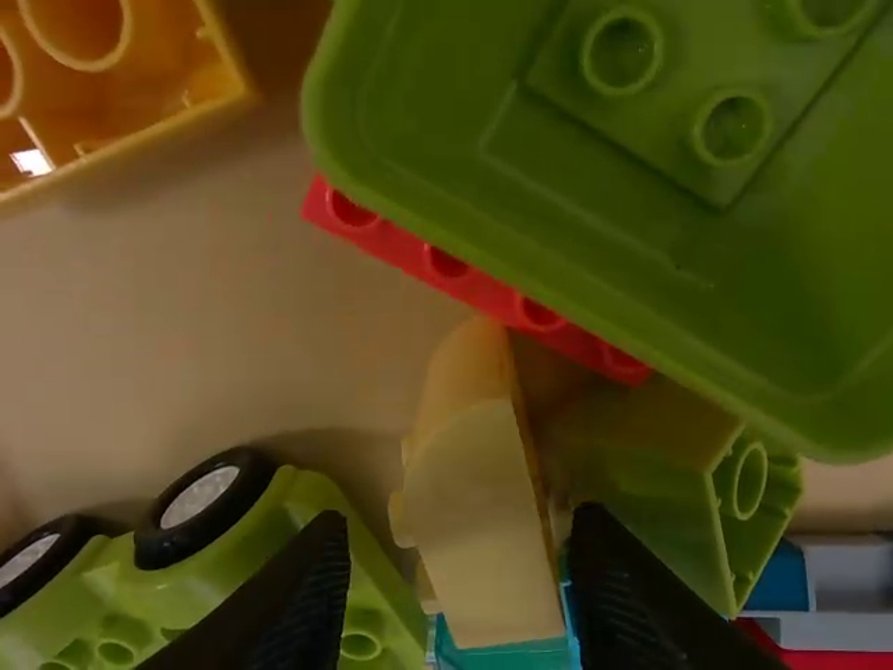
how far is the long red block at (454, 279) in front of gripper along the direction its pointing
approximately 0.8 cm

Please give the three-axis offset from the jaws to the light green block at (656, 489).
right 3.0 cm, then up 1.5 cm, then back 0.5 cm

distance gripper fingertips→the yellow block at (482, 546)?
approximately 1.0 cm

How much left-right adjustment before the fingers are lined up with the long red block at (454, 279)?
left 0.1 cm

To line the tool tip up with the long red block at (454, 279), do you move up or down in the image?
up

